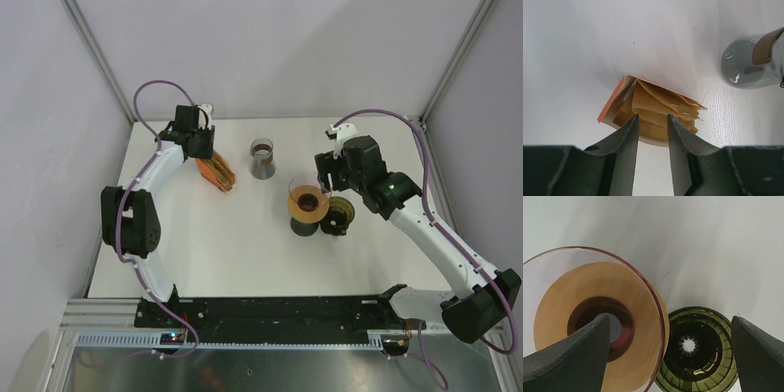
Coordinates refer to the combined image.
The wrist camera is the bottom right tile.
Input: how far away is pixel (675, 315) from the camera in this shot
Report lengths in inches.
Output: About 12.5 inches
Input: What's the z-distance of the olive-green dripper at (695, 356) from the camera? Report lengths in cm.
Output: About 36.2 centimetres
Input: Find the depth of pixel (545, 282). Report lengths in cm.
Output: About 24.6 centimetres
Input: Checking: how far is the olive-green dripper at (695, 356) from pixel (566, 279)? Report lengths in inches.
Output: About 7.8 inches
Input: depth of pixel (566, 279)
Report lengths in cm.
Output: About 25.2 centimetres
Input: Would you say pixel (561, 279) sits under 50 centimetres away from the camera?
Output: Yes
